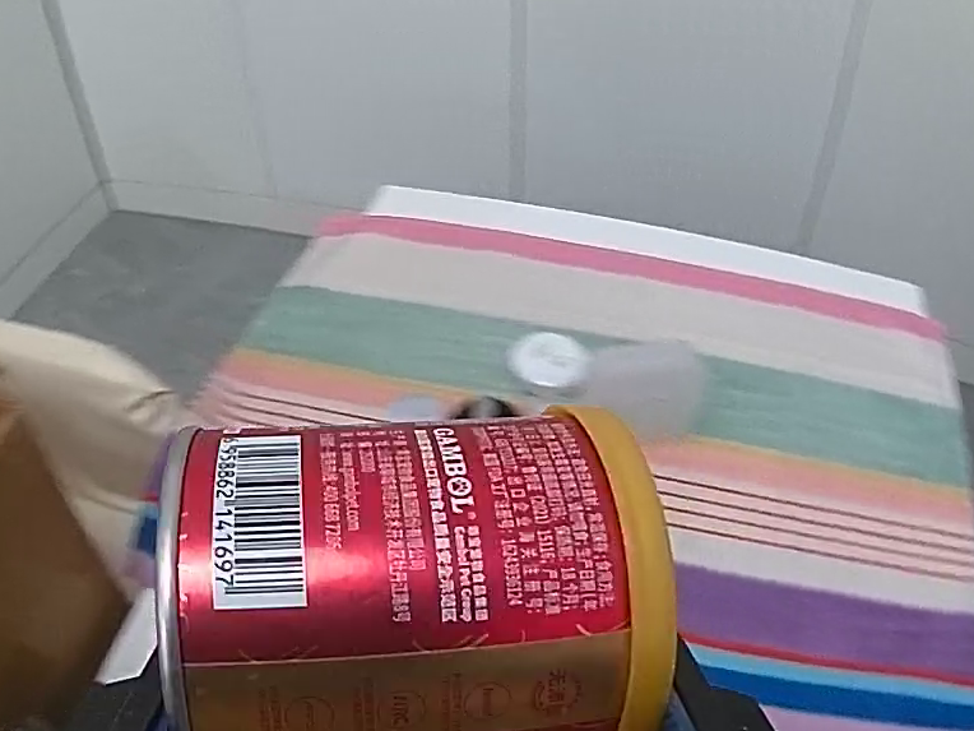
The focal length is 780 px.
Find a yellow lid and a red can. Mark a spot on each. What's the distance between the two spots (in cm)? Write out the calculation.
Yellow lid: at (649, 561), depth ≈ 9.4 cm
Red can: at (458, 596), depth ≈ 9.2 cm
Difference across the image ≈ 2.5 cm
Depth difference = 9.4 − 9.2 = 0.2 cm
Straight-line distance = √(difference across the image² + depth difference²) = √(2.5² + 0.2²) = 2.5 cm
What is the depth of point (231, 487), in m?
0.10
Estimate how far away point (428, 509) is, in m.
0.10
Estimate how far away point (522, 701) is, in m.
0.09
